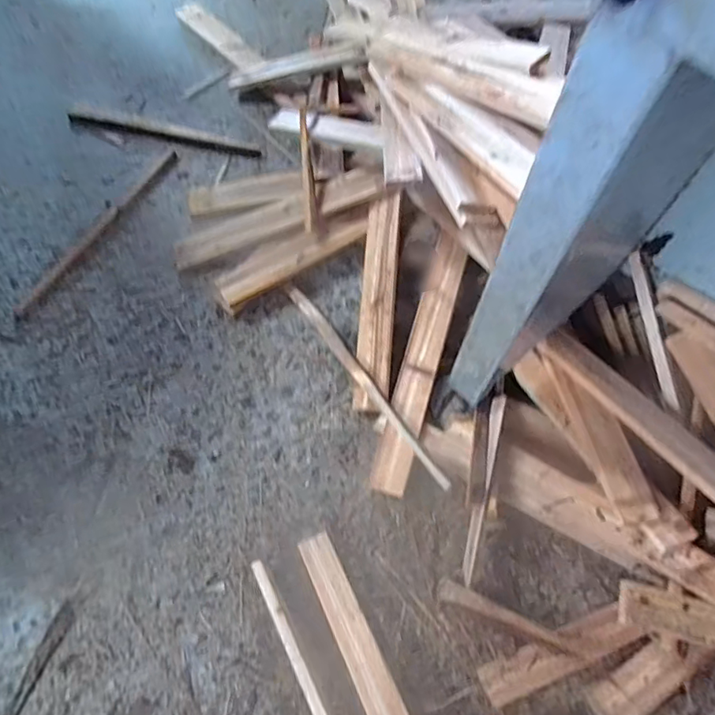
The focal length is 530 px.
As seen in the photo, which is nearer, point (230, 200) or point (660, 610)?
point (660, 610)

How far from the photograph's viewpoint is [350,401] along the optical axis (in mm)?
971

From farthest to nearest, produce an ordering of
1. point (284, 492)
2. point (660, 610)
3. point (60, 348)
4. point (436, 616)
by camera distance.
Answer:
point (60, 348) > point (284, 492) > point (436, 616) > point (660, 610)

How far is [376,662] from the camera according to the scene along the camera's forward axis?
768 mm

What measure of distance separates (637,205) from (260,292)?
2.160 feet

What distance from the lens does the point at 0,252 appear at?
110.9cm

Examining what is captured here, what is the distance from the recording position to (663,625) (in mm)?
667

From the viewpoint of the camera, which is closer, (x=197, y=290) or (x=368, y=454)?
(x=368, y=454)

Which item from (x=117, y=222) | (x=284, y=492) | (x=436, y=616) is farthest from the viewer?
(x=117, y=222)

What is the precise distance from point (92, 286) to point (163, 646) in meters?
0.695

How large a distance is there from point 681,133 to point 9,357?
3.854 ft

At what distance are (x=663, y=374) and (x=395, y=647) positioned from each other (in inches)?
23.24

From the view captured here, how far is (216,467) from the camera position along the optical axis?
3.069 ft

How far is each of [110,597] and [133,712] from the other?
17.4 centimetres

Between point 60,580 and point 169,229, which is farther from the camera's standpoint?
point 169,229

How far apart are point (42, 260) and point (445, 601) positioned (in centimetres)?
103.1

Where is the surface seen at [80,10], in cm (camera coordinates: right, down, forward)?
(-71.4, -89.0, 135.7)

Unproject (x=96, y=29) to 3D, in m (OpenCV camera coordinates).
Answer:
(-0.661, -0.828, 1.336)

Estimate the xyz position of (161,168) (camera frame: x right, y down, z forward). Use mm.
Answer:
(-439, -422, 1180)

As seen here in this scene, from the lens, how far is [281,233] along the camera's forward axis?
41.42 inches

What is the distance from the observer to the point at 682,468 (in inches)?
29.10

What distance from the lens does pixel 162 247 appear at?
111.0 cm

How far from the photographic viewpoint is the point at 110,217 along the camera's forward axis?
1.138 metres
